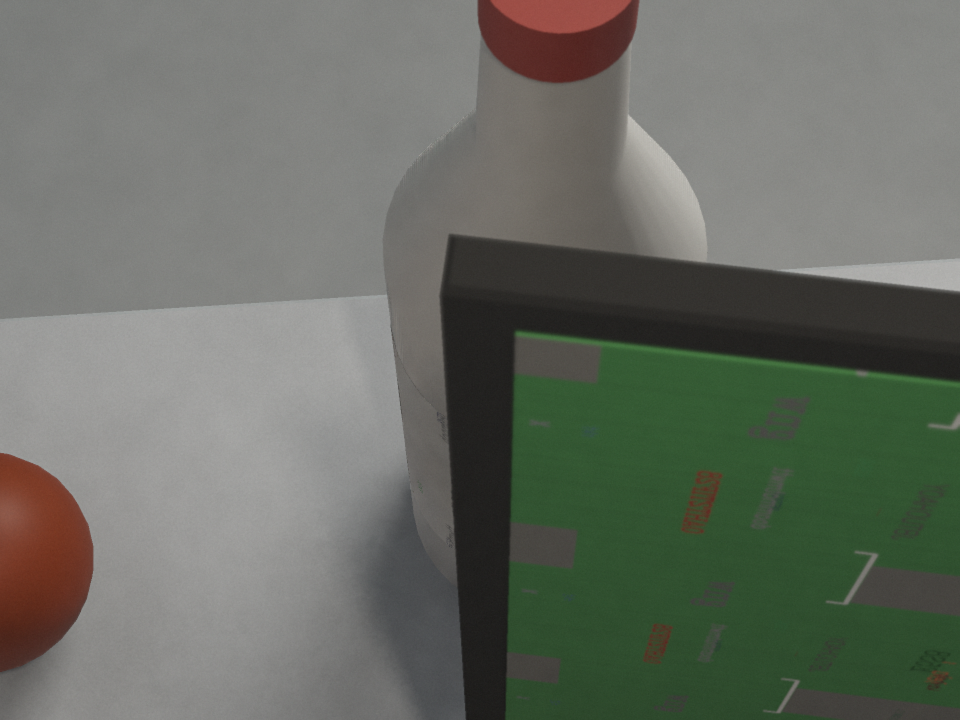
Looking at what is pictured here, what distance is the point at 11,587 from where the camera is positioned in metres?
0.557

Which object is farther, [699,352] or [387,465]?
[387,465]

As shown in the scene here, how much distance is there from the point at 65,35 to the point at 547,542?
60.55 inches

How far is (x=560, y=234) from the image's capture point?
408 millimetres

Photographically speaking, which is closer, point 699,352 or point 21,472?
point 699,352

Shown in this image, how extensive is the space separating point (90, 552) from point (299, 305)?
11.7cm

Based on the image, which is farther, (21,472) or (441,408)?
(21,472)

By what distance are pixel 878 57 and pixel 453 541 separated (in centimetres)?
127.2

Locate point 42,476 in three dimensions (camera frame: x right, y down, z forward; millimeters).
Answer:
(-130, 35, 580)

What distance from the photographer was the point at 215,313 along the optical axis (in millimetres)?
653

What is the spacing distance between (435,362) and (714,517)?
0.171m

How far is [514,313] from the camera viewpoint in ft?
0.748

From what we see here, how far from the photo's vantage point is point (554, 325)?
23.0cm

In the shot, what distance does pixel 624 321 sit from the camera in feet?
0.741

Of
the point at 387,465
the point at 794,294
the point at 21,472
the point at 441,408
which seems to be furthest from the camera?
the point at 387,465

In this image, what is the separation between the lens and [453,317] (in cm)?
23.1

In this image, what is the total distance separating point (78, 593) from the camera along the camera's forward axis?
1.893ft

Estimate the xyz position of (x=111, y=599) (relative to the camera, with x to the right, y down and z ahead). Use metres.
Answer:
(-0.116, 0.076, 0.615)

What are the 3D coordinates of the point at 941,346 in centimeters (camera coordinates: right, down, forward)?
(5.3, -0.2, 22.2)

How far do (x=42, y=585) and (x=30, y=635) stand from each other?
0.016 metres

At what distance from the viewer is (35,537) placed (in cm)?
56.2

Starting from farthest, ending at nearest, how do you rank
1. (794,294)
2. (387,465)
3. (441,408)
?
1. (387,465)
2. (441,408)
3. (794,294)

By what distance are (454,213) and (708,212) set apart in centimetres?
128.7
